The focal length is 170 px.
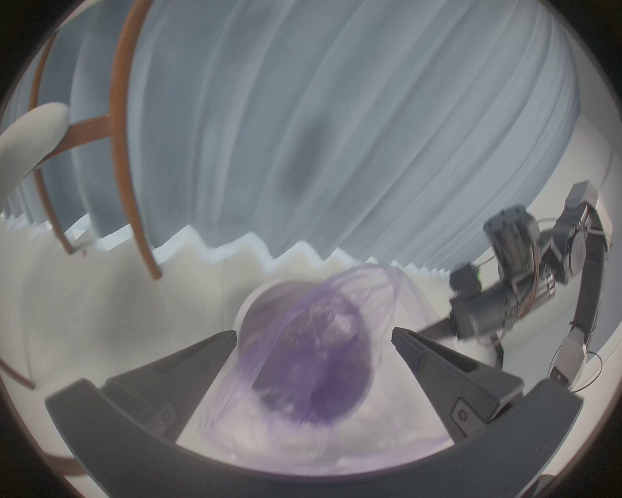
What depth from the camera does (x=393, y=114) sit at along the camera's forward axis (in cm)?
34.7

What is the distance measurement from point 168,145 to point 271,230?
358 mm

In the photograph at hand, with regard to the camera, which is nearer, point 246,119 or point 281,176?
point 246,119

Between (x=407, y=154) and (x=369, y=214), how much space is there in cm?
28.6

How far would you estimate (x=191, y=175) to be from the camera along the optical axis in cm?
35.8

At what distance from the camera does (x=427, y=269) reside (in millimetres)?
1112

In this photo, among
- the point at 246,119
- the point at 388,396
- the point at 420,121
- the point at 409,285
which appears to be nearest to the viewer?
the point at 246,119

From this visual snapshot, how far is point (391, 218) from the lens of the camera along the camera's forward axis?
0.605 metres

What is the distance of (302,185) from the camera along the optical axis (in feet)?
1.307

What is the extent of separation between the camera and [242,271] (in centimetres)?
50.5

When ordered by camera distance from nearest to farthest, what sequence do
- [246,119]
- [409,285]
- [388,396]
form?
[246,119], [388,396], [409,285]

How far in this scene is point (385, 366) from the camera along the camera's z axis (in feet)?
1.611

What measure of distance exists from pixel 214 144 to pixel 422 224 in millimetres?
808

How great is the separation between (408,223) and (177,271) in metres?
0.882

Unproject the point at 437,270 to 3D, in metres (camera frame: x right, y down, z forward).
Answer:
(1.095, 0.186, 1.232)

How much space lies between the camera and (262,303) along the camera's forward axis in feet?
0.852

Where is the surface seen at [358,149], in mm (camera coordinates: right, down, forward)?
(136, -283, 424)

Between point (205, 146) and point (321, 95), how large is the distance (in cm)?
28.4

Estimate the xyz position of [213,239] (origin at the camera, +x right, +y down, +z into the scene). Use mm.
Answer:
(-275, -27, 437)

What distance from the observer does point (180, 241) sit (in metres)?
0.457

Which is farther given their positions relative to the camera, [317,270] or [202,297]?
[317,270]

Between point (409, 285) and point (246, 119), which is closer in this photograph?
point (246, 119)

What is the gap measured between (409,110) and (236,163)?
0.457 meters
